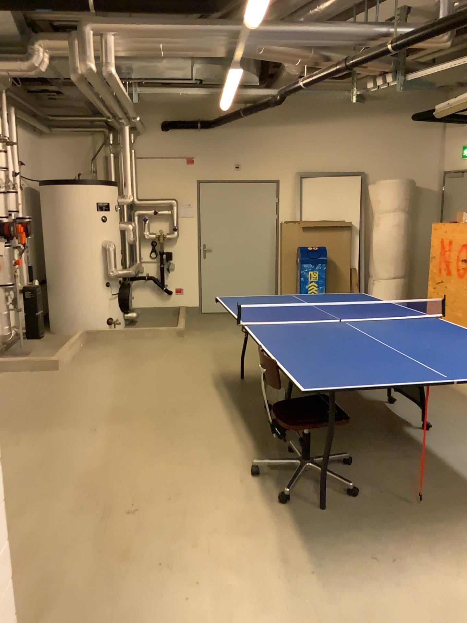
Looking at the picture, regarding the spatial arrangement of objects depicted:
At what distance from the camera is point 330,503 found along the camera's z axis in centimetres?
279

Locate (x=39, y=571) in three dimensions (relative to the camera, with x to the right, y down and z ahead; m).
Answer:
(-0.85, 1.17, 2.27)

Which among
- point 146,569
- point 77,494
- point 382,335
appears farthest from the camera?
point 382,335

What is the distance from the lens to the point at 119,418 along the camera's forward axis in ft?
12.8

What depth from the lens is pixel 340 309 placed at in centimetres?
384

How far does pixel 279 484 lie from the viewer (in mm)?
2994

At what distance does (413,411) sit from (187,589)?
237 centimetres

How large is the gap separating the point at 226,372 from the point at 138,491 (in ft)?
7.02

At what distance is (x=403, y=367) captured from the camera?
2.69m

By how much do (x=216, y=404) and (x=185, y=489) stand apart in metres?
1.28

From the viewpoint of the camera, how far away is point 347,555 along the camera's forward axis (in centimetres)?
237

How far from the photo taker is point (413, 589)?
2.16 meters

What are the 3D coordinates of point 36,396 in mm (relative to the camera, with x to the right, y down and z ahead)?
(-1644, 771, 4352)

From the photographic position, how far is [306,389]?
8.10 ft

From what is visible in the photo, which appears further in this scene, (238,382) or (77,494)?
(238,382)

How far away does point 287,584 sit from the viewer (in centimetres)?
219

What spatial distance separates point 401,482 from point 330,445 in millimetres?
589

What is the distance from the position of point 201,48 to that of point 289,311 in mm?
2563

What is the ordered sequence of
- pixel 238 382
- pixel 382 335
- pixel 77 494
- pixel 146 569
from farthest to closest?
pixel 238 382, pixel 382 335, pixel 77 494, pixel 146 569

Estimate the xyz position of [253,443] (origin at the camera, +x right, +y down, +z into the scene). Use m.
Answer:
(0.14, 0.94, 3.52)

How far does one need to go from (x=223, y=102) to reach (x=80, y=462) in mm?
3486

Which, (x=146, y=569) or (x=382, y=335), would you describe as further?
(x=382, y=335)
